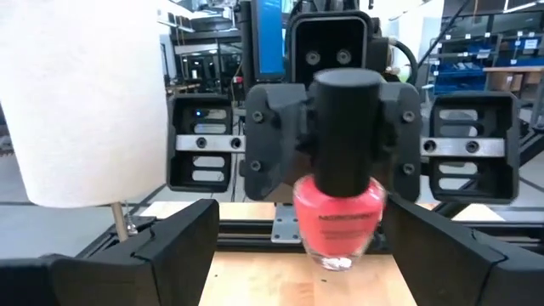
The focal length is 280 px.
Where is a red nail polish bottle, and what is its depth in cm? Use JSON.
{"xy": [341, 216], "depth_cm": 8.0}
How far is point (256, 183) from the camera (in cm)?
13.9
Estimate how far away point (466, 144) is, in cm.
14.4
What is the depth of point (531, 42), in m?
4.406
